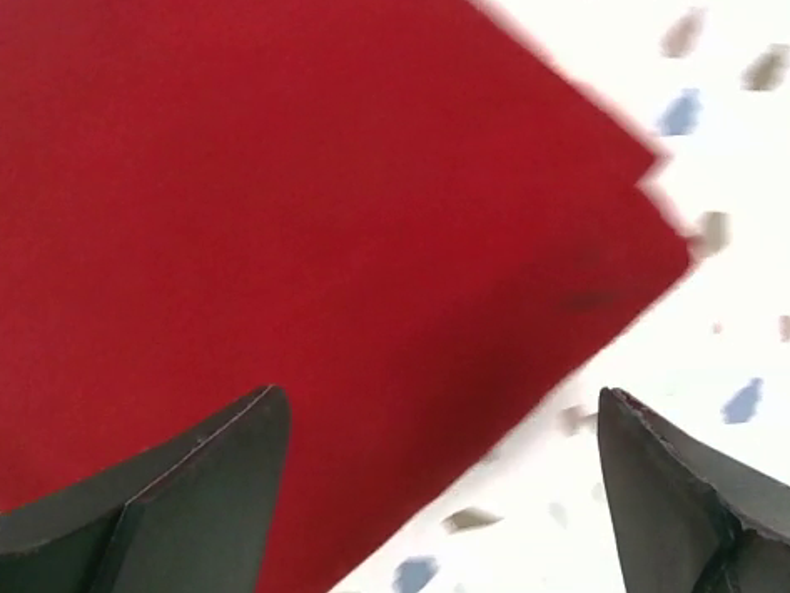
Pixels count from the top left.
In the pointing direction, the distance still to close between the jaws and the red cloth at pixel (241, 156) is 9.3 cm.
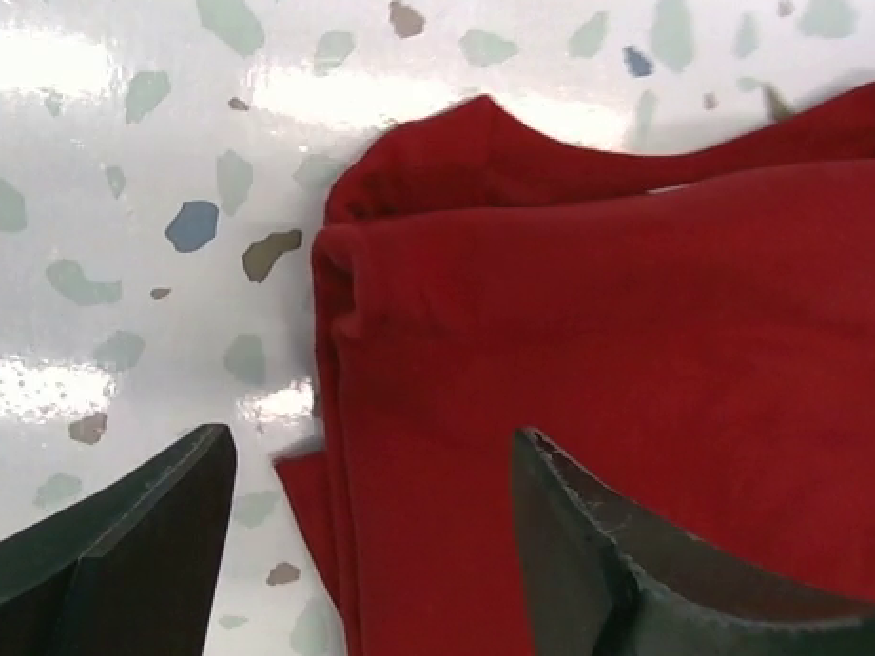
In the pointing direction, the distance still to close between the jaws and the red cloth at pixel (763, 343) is 6.4 cm.
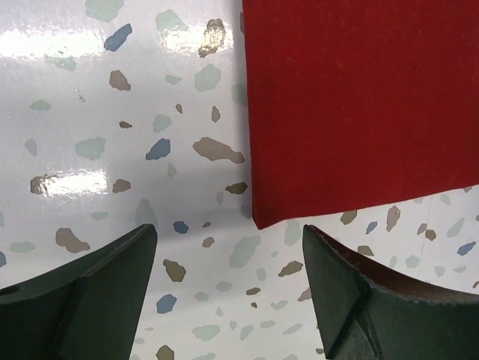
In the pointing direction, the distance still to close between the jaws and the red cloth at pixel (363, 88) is 7.7 cm.
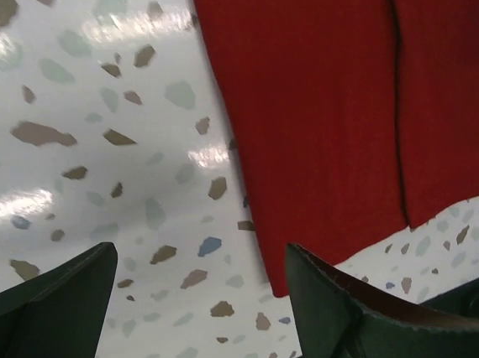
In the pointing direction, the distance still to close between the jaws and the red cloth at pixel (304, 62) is 11.8 cm.
